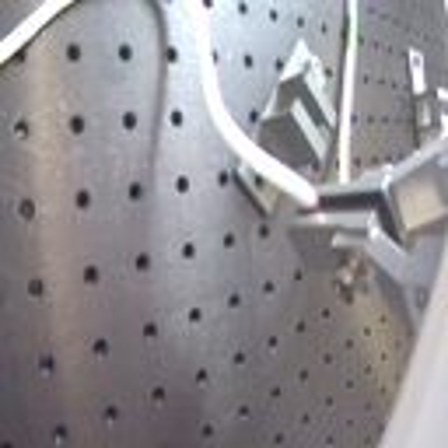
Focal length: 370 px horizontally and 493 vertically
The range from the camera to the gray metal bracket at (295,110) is 18.4 cm.
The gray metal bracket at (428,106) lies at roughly 34.1 cm from the camera.
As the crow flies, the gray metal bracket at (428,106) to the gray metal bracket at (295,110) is 24.1 cm.
